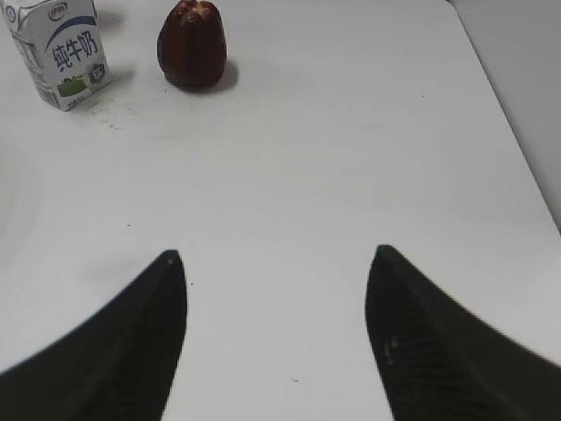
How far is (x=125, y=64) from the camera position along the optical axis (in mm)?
531

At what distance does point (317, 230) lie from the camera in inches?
15.27

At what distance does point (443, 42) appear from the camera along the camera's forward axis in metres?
0.574

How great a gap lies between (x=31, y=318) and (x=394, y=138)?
356mm

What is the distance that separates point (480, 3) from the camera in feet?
1.852

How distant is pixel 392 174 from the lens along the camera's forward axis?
1.401 ft

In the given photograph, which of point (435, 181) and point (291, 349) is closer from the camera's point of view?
point (291, 349)

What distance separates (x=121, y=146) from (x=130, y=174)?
4.2cm

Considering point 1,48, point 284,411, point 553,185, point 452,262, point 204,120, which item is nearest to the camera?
point 284,411

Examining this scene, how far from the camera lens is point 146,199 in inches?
16.04

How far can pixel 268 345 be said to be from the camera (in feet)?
1.087

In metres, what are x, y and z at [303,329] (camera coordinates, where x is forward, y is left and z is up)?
(0.337, -0.017, -0.087)

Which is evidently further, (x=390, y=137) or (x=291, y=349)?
(x=390, y=137)

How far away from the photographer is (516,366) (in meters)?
0.073

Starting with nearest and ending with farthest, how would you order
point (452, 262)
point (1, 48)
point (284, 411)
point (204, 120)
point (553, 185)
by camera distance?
1. point (284, 411)
2. point (452, 262)
3. point (553, 185)
4. point (204, 120)
5. point (1, 48)

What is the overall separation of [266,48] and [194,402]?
41.1 cm

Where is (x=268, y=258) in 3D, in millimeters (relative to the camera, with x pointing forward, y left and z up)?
(372, 9, -39)

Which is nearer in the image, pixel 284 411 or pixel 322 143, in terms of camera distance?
pixel 284 411

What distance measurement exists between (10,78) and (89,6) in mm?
150

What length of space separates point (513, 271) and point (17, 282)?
1.279 feet

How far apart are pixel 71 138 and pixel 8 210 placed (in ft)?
0.307

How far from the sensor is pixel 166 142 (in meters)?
0.454

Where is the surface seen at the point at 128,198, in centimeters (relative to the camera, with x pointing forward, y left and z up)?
(40.9, 13.6, 1.1)
